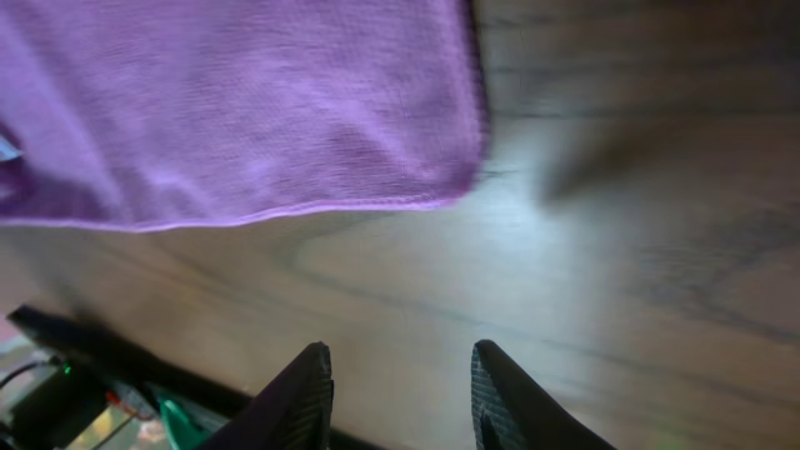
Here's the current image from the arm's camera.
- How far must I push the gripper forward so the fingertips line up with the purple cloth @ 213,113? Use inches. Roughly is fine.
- 3 in
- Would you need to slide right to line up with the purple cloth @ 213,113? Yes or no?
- no
